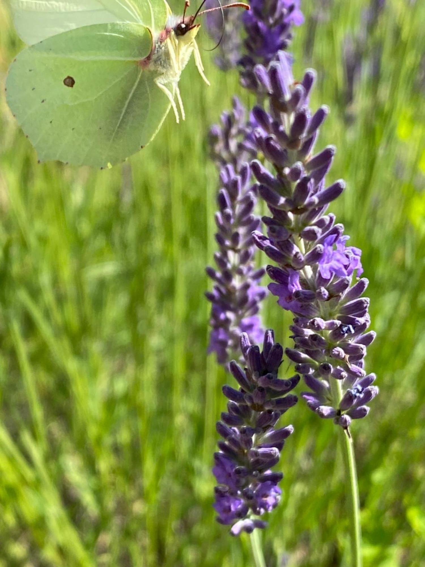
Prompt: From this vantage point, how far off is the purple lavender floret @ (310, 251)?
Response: 11.3cm

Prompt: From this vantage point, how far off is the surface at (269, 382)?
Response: 11.6cm

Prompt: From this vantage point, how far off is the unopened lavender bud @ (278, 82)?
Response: 11.5cm

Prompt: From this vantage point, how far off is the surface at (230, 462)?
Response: 12.5cm

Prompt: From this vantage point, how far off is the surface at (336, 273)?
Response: 11.1cm

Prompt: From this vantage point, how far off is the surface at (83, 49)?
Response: 17.2cm

